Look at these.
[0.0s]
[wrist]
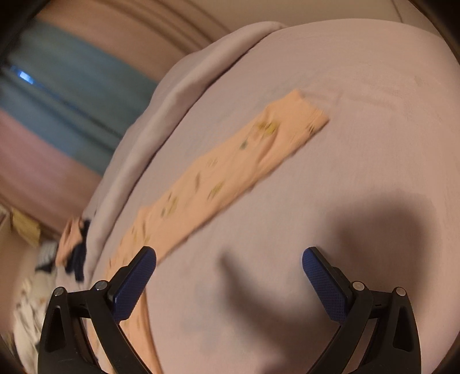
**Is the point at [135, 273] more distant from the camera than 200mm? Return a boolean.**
false

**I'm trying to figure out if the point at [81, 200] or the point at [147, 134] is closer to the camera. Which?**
point at [147, 134]

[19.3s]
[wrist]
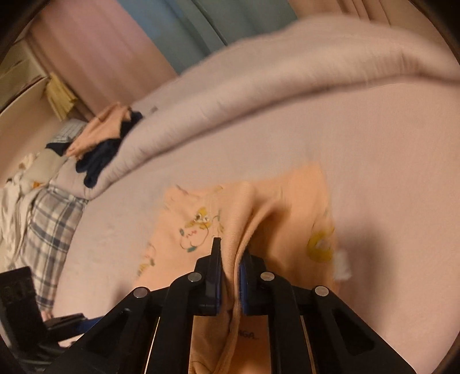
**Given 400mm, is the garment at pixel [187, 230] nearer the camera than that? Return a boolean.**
true

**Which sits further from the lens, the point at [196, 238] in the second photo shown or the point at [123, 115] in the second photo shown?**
point at [123, 115] in the second photo shown

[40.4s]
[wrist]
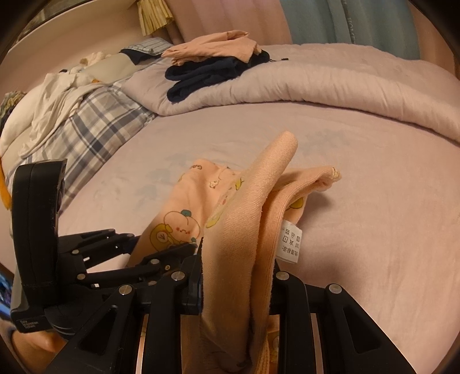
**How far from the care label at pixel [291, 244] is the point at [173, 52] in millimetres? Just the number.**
529

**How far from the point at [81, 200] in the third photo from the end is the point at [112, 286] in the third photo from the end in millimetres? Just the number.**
1342

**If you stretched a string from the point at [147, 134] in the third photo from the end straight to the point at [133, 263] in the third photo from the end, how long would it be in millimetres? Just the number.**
411

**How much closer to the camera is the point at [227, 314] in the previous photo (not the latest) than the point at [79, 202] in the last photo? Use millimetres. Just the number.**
283

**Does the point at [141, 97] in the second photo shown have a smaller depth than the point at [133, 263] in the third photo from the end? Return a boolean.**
false

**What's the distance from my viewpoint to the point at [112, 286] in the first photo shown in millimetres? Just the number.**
66

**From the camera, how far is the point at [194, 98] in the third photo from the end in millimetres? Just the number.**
402

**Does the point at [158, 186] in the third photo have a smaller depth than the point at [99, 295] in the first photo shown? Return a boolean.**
false

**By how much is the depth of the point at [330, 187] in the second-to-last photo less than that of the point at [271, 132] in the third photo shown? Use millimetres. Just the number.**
133

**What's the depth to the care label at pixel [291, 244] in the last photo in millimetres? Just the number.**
104

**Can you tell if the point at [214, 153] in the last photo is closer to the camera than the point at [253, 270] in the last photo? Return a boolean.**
false

